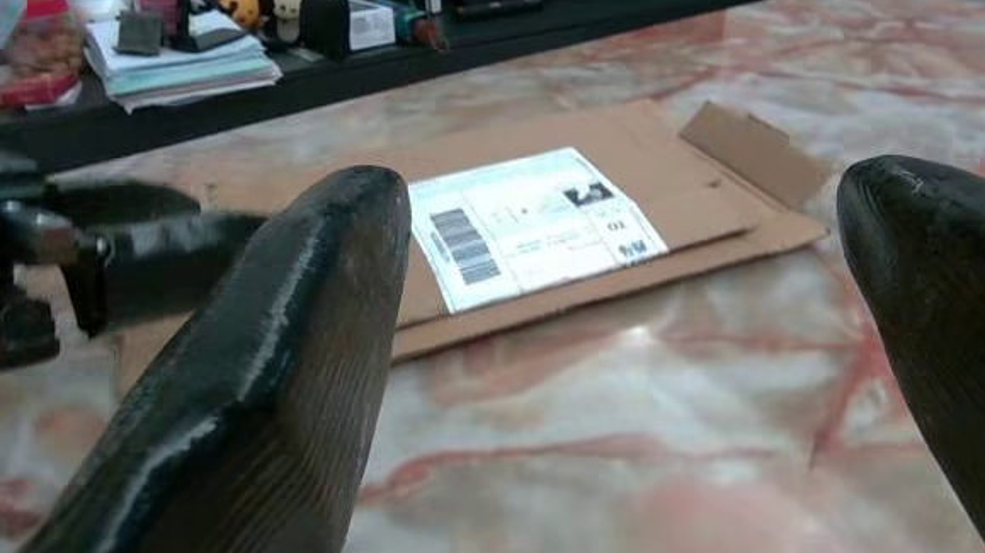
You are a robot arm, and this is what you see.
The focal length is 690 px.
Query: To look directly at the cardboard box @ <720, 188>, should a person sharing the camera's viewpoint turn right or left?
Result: Right
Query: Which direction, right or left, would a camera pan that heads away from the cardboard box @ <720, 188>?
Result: Left
